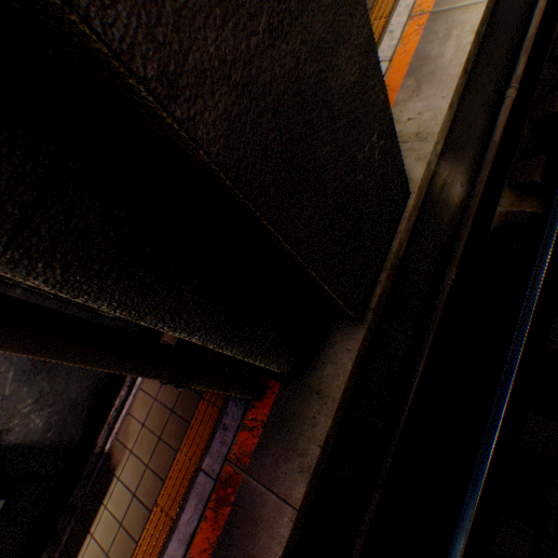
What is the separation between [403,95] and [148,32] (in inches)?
161

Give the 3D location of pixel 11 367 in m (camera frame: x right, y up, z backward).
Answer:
(-2.76, -0.91, -3.34)

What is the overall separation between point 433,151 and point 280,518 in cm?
412

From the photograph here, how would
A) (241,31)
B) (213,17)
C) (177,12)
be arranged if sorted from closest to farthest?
(177,12)
(213,17)
(241,31)

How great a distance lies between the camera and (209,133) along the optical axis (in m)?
1.39

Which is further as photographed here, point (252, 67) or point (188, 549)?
point (188, 549)

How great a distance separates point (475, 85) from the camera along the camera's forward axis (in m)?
4.75

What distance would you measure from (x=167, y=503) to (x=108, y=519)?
94cm

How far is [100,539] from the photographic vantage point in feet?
12.7

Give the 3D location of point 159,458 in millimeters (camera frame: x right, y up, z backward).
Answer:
(-1431, -2128, -3953)

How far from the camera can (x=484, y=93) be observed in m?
4.85

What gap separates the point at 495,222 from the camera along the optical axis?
4.57m

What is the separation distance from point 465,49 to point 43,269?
16.4 feet

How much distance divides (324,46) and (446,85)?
117 inches

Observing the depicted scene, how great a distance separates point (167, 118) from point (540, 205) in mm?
4760

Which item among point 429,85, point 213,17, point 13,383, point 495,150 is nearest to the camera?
point 213,17

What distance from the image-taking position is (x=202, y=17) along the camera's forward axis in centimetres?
125

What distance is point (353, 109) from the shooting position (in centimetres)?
235

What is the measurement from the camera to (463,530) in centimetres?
329

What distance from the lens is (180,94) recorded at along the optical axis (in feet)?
4.07

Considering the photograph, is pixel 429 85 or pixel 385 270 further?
pixel 429 85

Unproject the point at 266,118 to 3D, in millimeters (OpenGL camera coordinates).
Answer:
(-69, 760, -1654)

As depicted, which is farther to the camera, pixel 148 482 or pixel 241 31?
pixel 148 482
